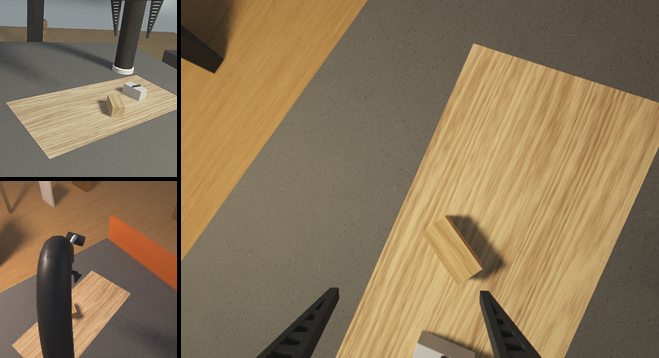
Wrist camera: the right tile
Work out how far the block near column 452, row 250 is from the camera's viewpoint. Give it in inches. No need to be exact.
13 in
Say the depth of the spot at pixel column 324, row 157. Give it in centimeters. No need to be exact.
41 cm
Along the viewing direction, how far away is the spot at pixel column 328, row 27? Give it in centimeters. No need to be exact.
133 cm
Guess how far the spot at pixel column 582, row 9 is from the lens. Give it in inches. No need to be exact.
14 in
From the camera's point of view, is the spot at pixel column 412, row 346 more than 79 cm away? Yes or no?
No
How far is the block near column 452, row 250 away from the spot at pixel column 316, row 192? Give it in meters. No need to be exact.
0.21 m
